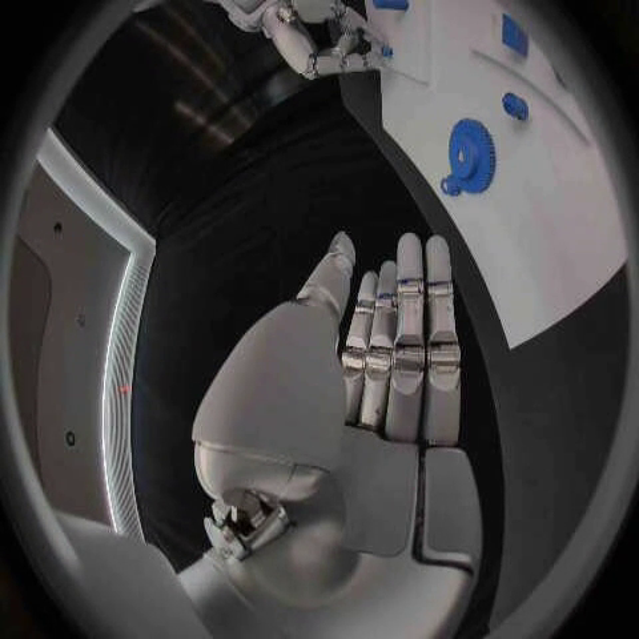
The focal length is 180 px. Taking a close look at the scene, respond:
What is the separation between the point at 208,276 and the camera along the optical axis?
891mm

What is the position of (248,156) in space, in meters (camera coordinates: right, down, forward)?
(-0.507, -0.901, 0.983)

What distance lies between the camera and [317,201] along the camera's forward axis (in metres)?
0.747

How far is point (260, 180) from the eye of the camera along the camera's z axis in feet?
2.967

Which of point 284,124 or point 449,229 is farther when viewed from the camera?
point 284,124

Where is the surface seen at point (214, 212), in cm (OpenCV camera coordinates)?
(-70.4, -57.1, 98.4)

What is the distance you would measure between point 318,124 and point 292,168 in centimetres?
33.3

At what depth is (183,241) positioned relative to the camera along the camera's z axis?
104.5cm

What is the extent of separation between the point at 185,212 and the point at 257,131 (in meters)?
0.813

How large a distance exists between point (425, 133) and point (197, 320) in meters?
1.063

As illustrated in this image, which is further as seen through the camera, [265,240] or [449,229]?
[265,240]

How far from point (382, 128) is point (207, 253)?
105.6cm

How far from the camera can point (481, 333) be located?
0.192 meters

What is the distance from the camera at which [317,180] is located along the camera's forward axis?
0.786m

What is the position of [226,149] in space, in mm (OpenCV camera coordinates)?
(-624, -897, 884)

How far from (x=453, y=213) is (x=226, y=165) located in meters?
1.377

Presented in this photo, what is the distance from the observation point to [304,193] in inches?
31.02

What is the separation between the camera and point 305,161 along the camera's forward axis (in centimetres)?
83.4

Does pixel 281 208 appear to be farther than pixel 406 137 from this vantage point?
Yes

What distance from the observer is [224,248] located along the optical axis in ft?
2.922

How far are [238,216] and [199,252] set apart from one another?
33.5 cm
